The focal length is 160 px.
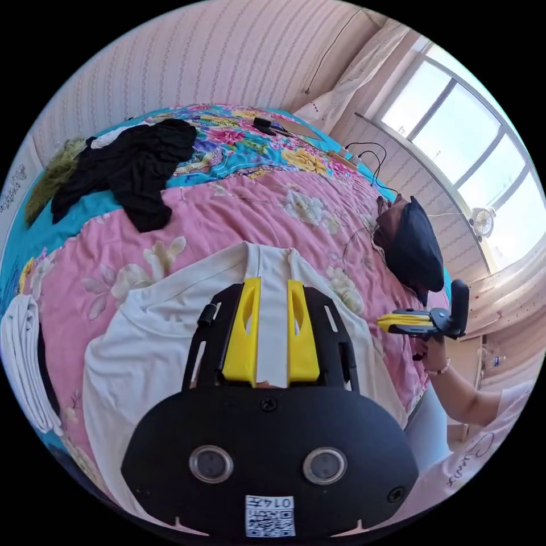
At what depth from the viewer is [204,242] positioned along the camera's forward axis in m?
0.289

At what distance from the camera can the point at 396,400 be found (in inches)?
10.85

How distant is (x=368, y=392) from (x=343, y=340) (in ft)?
1.141

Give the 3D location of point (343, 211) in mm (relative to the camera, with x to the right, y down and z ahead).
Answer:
(236, -231, 491)

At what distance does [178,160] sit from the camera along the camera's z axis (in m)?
0.387

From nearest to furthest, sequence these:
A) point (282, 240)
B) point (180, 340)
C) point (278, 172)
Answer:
point (180, 340) → point (282, 240) → point (278, 172)

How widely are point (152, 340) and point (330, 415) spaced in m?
0.280

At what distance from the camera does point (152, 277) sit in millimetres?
239

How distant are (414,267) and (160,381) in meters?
0.707

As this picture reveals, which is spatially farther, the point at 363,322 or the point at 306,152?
the point at 306,152

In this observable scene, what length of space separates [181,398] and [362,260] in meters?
0.484

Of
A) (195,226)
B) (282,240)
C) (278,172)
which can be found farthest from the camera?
(278,172)

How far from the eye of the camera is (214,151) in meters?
0.462

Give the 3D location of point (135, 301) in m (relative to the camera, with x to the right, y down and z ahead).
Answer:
(-0.240, 0.040, 0.214)

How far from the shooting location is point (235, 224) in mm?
329

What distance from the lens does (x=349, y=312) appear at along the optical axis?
13.42 inches

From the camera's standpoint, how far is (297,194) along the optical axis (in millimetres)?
432

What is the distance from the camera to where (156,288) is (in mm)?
235

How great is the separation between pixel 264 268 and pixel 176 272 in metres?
0.160

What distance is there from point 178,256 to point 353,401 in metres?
0.312

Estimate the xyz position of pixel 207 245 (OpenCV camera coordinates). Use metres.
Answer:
(-0.129, -0.063, 0.290)

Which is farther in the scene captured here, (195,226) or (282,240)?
(282,240)

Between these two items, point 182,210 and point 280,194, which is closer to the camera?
point 182,210
